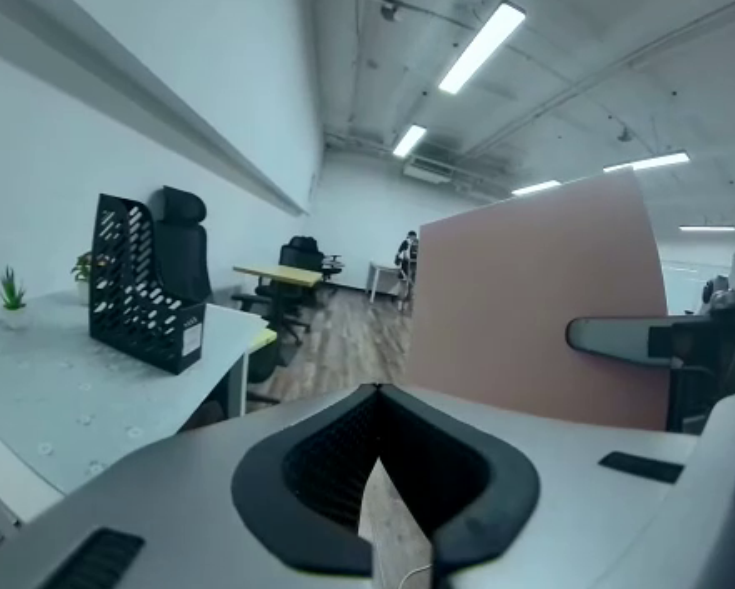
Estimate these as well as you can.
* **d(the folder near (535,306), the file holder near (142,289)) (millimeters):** 712
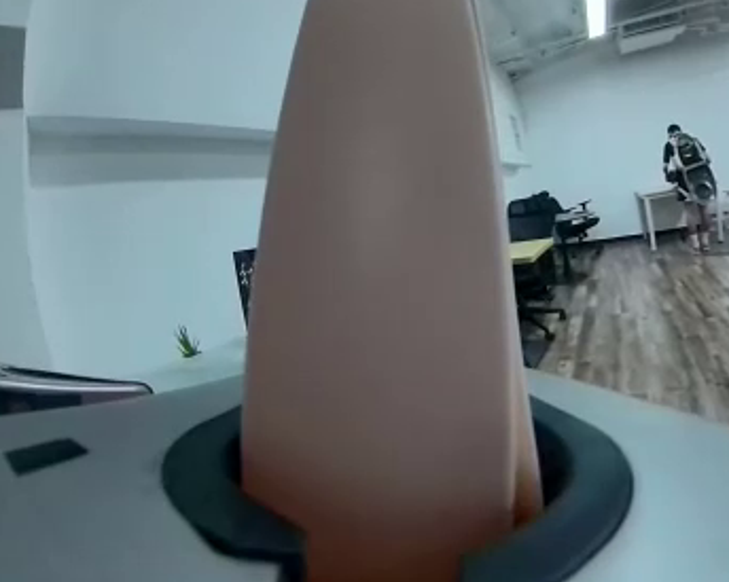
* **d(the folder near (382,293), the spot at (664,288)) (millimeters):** 3342
